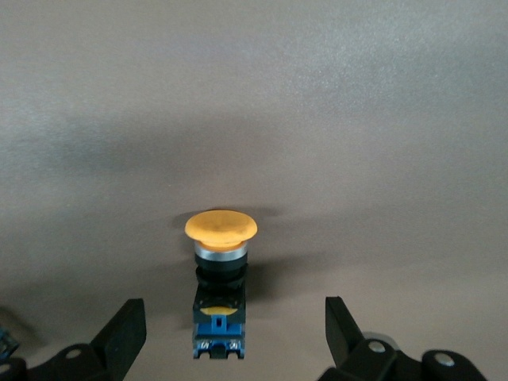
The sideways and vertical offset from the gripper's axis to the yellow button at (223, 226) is 6mm left and 41mm up.
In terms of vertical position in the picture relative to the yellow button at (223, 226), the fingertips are further down.
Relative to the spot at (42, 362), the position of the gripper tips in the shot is higher.
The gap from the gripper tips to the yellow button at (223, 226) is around 42mm.
